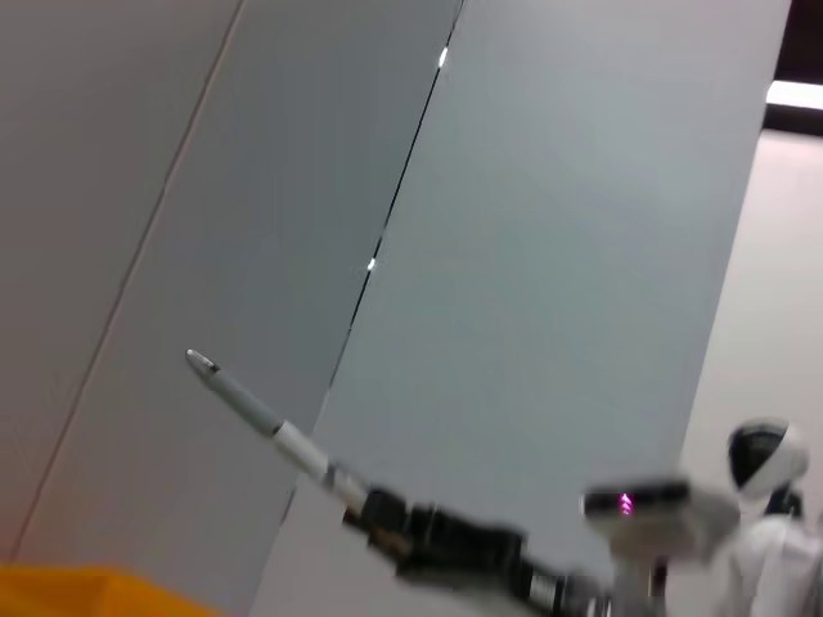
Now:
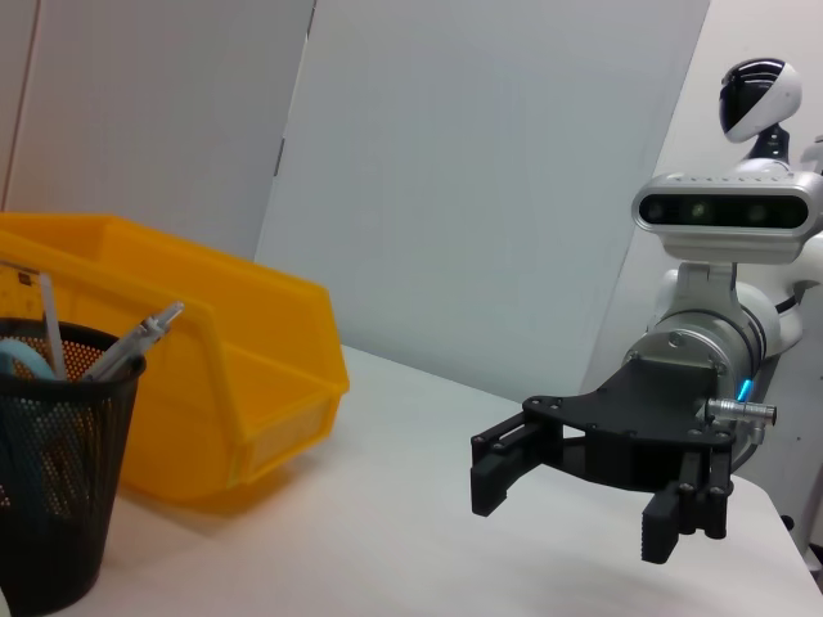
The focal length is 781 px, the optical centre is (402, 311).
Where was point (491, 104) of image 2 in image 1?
[497, 465]
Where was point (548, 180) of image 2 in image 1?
[554, 544]
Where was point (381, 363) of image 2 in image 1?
out of view
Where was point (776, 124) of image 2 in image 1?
[787, 484]
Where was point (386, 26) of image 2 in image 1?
[401, 388]
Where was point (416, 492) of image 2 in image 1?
out of view
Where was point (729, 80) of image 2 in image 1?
[734, 440]
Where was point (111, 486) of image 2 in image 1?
out of view
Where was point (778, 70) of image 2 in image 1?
[782, 432]
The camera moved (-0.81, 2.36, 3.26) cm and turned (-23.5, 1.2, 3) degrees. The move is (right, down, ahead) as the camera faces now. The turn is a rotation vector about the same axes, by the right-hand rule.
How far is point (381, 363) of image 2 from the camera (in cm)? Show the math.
Match in image 1: out of view, so can't triangulate
Depth by eye ≈ 84.8 cm
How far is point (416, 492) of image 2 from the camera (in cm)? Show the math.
Match in image 1: out of view, so can't triangulate
Depth by eye ≈ 54.5 cm
